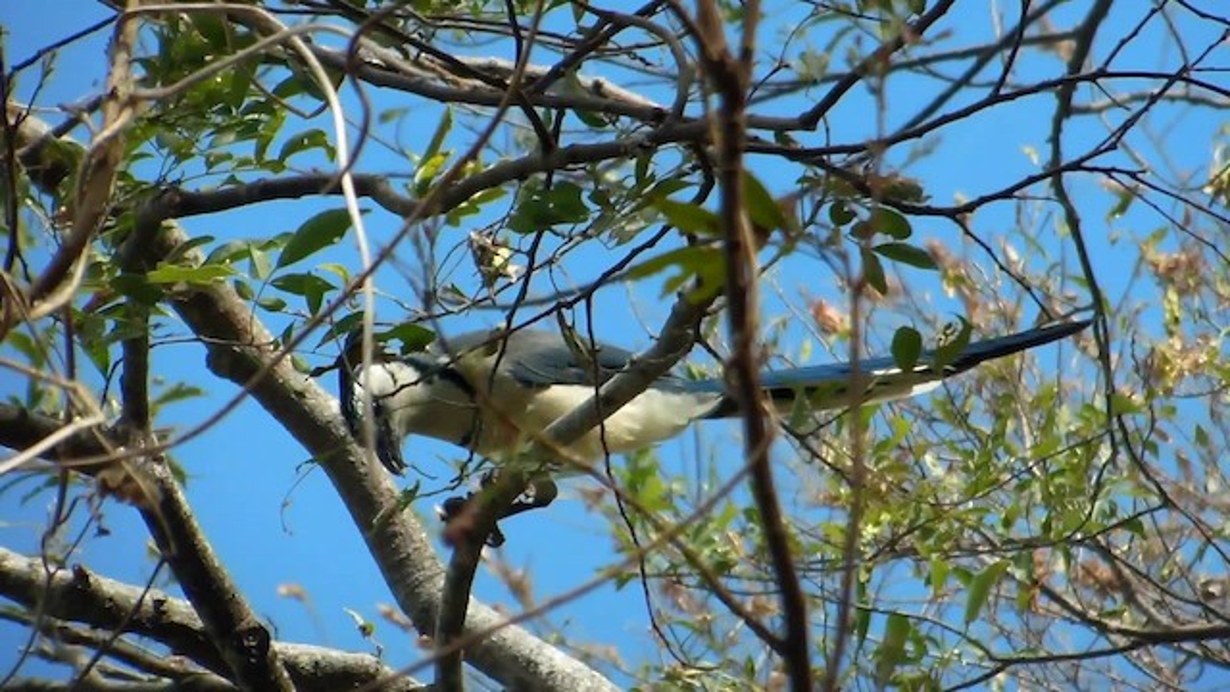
> how far away is the bird at x=564, y=377 from the camera in this shot
Roughly is fine.
Depth: 1.5 m.
> Check the length of the bird at x=564, y=377. Roughly is fine.
Probably 0.5 m.
